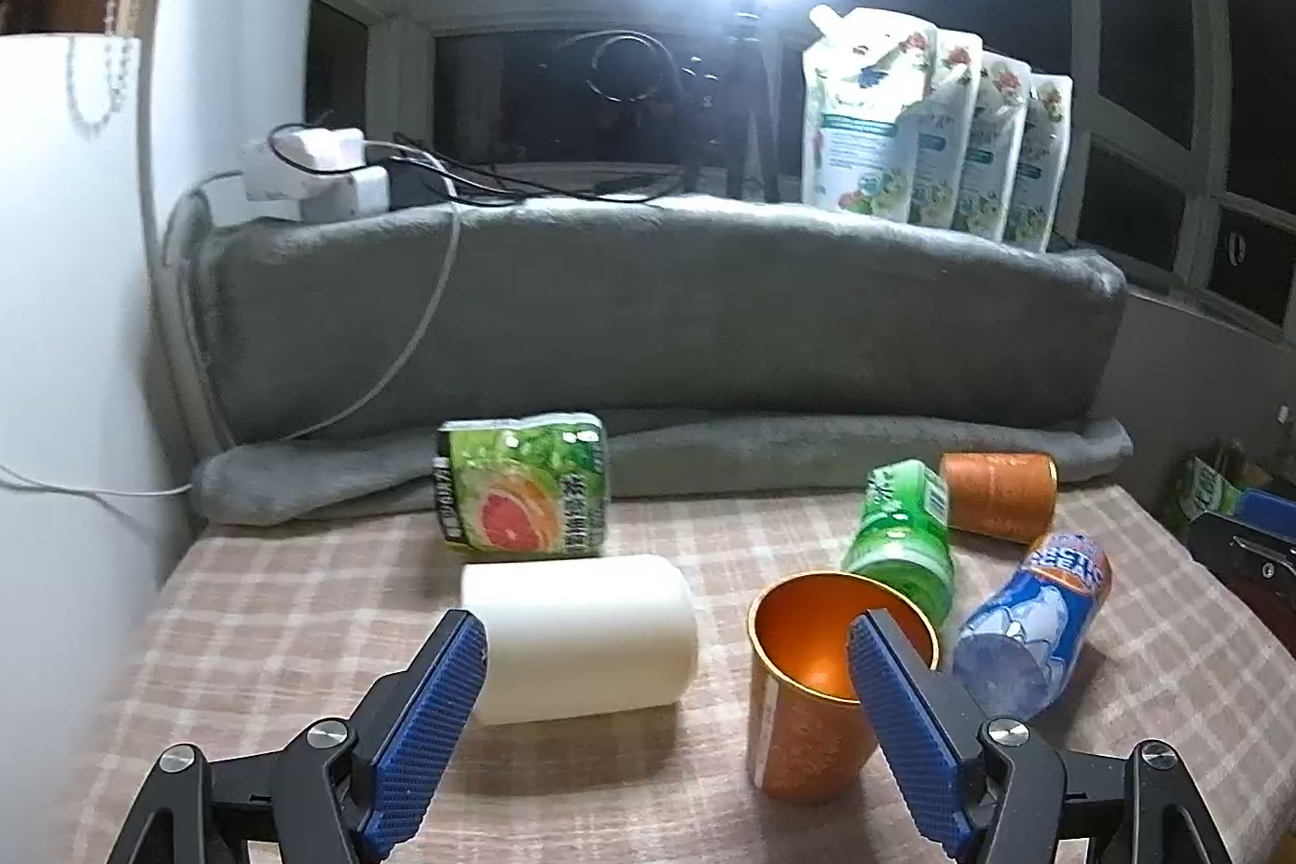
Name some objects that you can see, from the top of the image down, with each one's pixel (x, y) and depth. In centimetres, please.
1. white refill pouch: [866, 79]; 43.4 cm
2. white refill pouch: [997, 126]; 45.6 cm
3. white refill pouch: [944, 128]; 45.5 cm
4. white refill pouch: [1044, 148]; 47.1 cm
5. green snack package: [538, 486]; 30.9 cm
6. orange metal cup: [1007, 496]; 35.6 cm
7. green snack package: [901, 542]; 28.1 cm
8. white cylinder: [572, 637]; 22.1 cm
9. blue plastic bottle: [1015, 654]; 22.3 cm
10. orange metal cup: [810, 736]; 18.5 cm

